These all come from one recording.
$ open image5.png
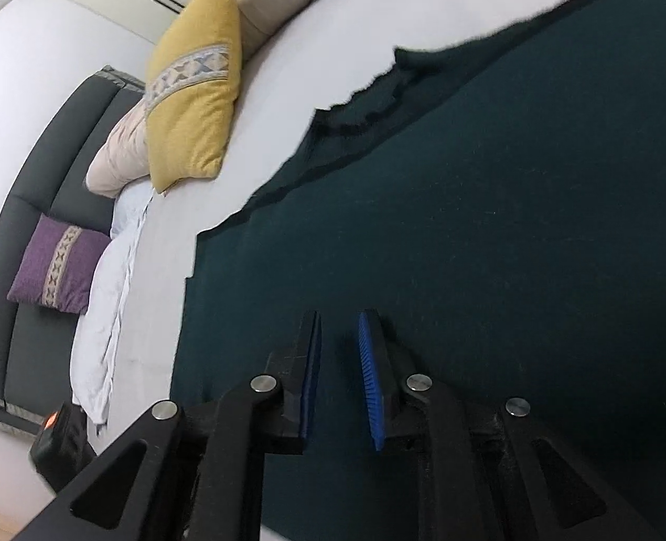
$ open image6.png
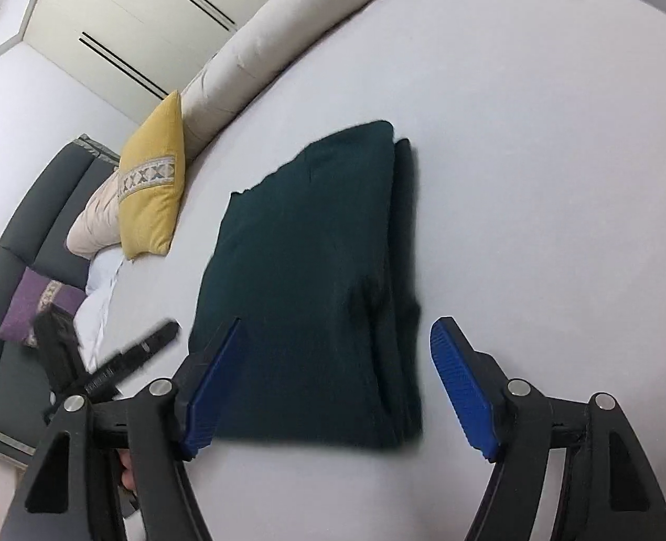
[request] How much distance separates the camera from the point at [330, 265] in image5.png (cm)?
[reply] 16.5 centimeters
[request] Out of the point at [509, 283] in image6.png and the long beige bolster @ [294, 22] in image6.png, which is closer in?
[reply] The point at [509, 283] in image6.png
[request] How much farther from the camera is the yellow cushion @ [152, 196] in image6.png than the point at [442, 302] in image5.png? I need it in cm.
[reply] 60.5 centimeters
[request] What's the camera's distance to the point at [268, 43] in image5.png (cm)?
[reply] 53.3 centimeters
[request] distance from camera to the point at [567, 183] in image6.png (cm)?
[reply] 13.3 centimeters
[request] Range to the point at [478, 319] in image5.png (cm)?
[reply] 9.8 centimeters
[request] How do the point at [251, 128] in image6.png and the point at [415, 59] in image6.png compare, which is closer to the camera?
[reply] The point at [415, 59] in image6.png
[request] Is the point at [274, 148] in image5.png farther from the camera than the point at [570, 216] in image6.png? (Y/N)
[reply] Y
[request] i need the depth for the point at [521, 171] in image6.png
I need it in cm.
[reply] 15.7 centimeters
